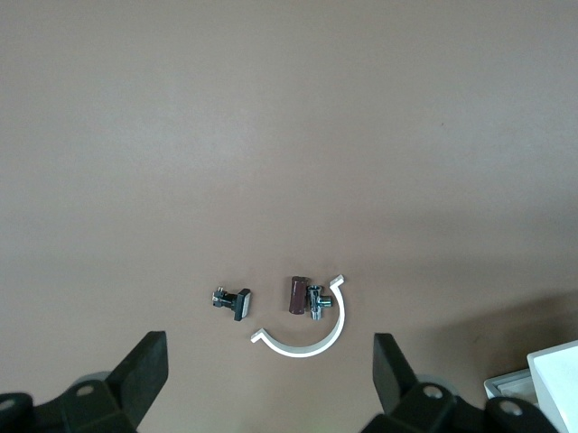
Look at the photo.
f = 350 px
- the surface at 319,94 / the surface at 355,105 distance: 6.3 centimeters.
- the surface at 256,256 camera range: 62.5 centimeters.
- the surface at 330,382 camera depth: 65.1 centimeters.
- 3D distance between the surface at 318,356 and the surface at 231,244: 26.3 centimeters.
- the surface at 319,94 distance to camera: 57.9 centimeters.
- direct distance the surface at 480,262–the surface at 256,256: 39.0 centimeters.
